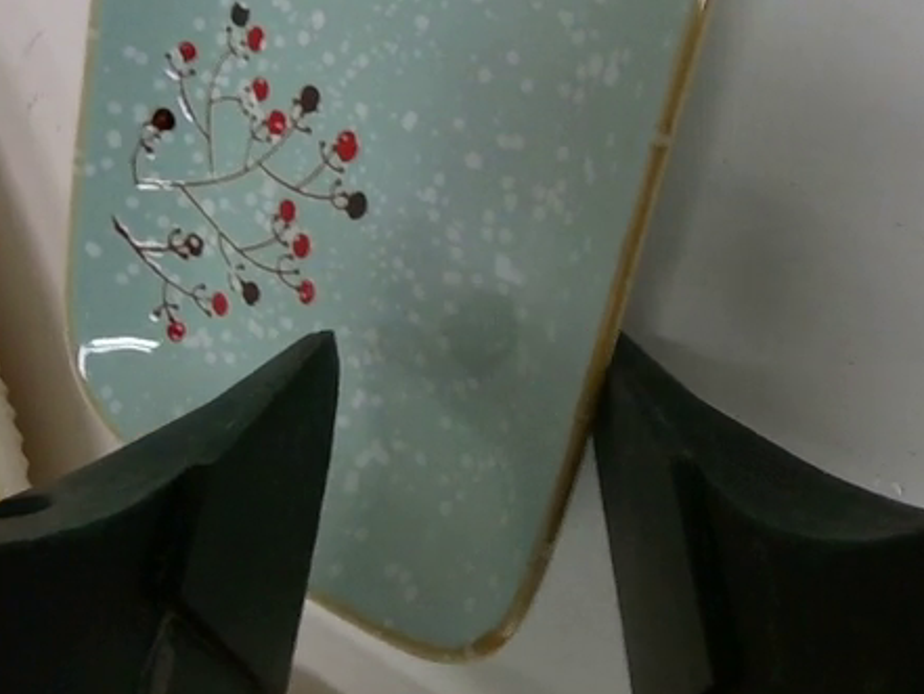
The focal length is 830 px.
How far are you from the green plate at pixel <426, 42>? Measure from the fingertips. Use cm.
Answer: Roughly 5.8 centimetres.
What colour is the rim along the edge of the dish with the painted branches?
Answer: The rim is golden brown.
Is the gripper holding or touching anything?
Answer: The gripper's two dark fingers are open on either side of one edge of the decorated dish, and no firm grasp is evident.
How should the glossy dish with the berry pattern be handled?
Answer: It should be gripped gently but securely by its rim and set down softly, as its glazed surface appears smooth and may chip.
